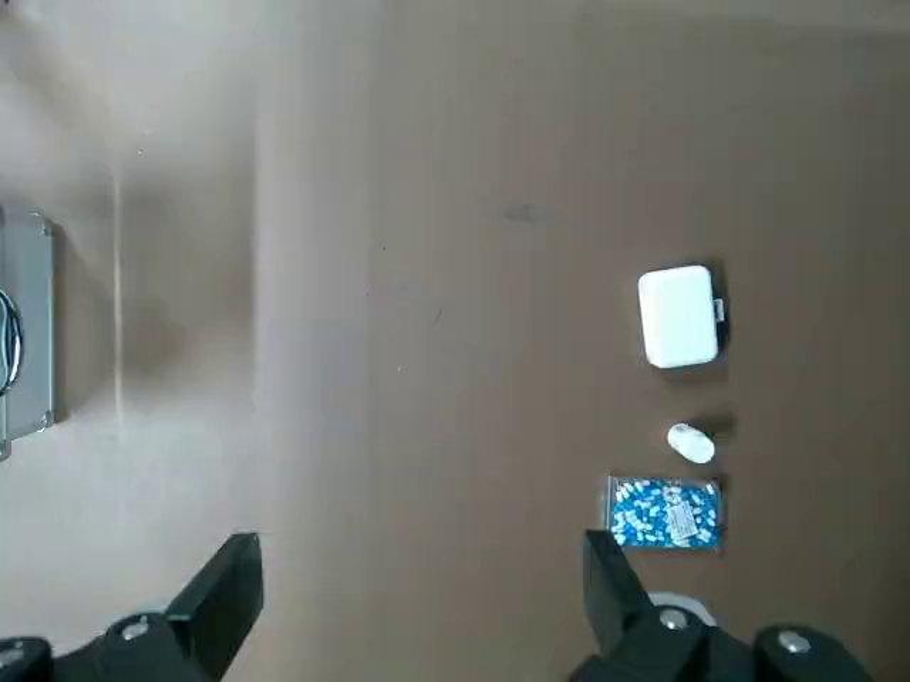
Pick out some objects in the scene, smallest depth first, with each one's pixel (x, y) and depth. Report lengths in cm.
gray metal box: [26, 237]; 59.1 cm
white square box: [678, 316]; 60.5 cm
small white oval object: [686, 439]; 61.4 cm
blue and white packet: [639, 512]; 64.8 cm

